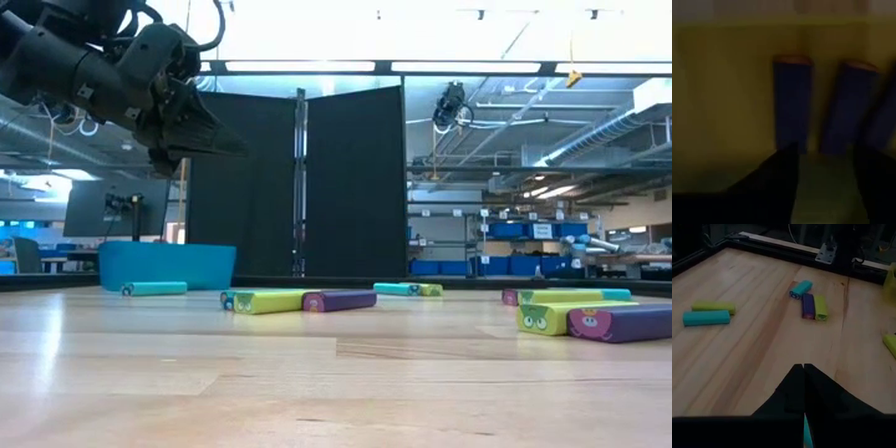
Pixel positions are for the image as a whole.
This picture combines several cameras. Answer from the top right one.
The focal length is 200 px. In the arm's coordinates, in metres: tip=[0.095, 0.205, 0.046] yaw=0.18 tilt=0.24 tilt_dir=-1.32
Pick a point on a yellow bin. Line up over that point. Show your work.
Yellow bin: pixel (701, 93)
Where the gripper would land: (821, 100)
Error right in the picture ≈ -0.088 m
Error up in the picture ≈ 0.006 m
Picture right, in the arm's axes = (cos(yaw), sin(yaw)) = (cos(0.18), sin(0.18)) = (0.984, 0.179)
Picture up, in the arm's axes = (-sin(yaw), cos(yaw)) = (-0.179, 0.984)
Move = error right × picture right + error up × picture up = -0.088 × (0.984, 0.179) + 0.006 × (-0.179, 0.984) = (-0.088, -0.010) m
Target = tip + move = (0.095, 0.205) + (-0.088, -0.010) = (0.007, 0.195) m
Length of the move = √((-0.088)² + (-0.010)²) = 0.089 m
Lined up already (within 0.02 m)? 0.089 ≥ 0.02, so no
